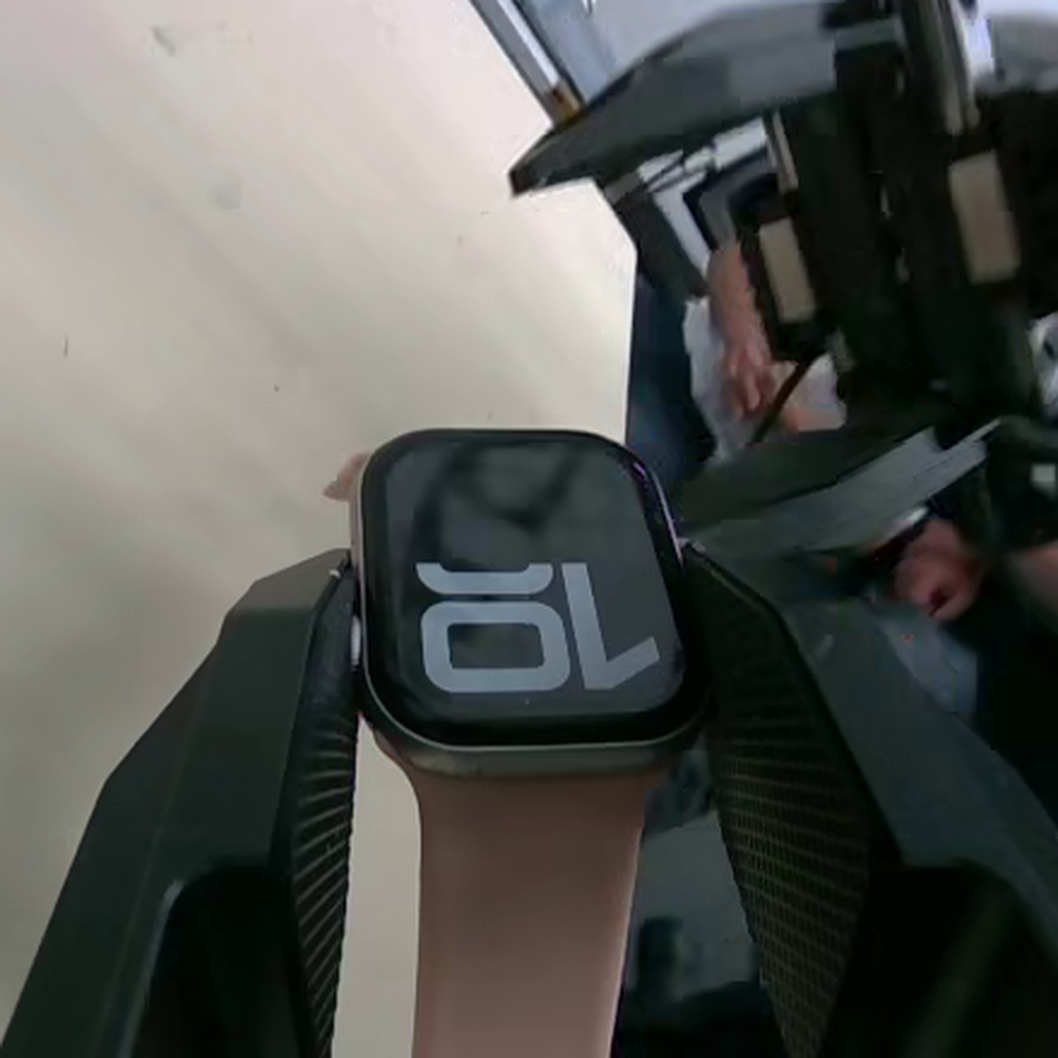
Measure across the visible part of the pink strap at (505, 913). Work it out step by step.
True span ≈ 2.0 cm
Edges: (419, 913), (628, 913)
Span in the image = 628 − 419 = 209 px
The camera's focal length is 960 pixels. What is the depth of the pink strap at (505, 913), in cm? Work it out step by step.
Distance from the camera = focal length × true span ÷ span in the image = 960 × 2.0 ÷ 209 = 9.2 cm
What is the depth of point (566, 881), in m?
0.09
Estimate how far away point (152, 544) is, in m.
0.20
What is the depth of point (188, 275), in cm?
24.9
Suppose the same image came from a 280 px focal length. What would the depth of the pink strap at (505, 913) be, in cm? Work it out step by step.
Distance from the camera = focal length × true span ÷ span in the image = 280 × 2.0 ÷ 209 = 2.7 cm
